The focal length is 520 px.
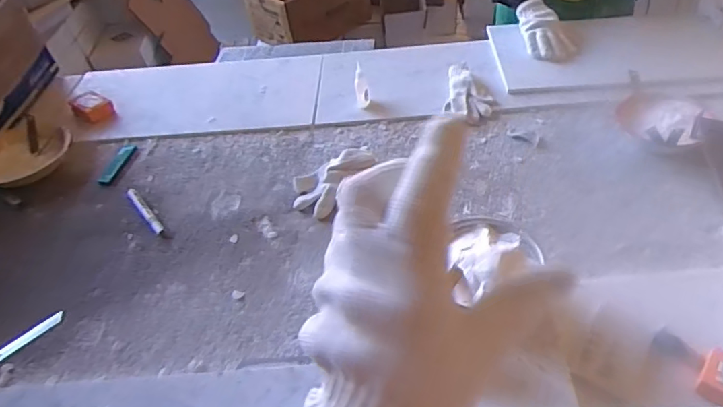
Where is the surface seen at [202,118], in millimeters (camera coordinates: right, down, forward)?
(-339, -181, 1144)

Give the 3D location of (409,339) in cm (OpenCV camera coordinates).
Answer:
(2.1, 5.8, 21.9)

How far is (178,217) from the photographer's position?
960mm

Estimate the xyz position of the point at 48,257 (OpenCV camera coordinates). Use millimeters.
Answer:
(-546, 96, 950)

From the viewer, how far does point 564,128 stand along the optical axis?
0.986 m

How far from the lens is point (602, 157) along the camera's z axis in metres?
0.906

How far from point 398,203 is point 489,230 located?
464 millimetres

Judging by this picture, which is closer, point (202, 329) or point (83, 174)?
point (202, 329)

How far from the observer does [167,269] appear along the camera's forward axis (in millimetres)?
884

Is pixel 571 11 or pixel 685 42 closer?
pixel 685 42

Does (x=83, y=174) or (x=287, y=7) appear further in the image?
(x=287, y=7)

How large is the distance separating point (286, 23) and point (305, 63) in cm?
67.0

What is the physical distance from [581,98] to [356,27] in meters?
1.232

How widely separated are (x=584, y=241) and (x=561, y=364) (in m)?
0.293

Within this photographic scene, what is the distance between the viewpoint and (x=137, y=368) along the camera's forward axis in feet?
2.465

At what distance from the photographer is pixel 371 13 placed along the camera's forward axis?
6.824 feet

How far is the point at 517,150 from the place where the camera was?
96.8 centimetres

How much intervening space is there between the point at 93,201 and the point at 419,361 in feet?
3.170

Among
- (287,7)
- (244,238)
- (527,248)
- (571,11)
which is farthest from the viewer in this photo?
(287,7)

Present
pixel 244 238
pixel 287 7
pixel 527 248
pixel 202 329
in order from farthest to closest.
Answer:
1. pixel 287 7
2. pixel 244 238
3. pixel 202 329
4. pixel 527 248

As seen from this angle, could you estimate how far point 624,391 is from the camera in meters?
0.603

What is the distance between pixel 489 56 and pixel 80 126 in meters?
0.916

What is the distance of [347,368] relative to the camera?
9.11 inches
